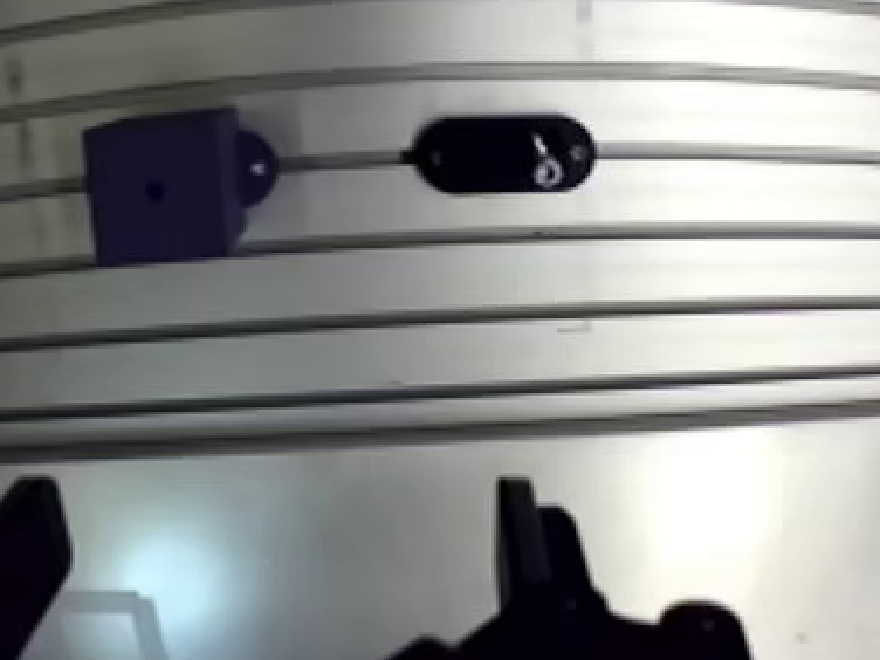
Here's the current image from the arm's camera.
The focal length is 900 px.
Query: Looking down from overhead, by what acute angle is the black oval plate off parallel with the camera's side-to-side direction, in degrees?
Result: 1
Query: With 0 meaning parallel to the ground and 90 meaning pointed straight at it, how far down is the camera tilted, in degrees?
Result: 74
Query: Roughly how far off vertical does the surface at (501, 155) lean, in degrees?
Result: 78
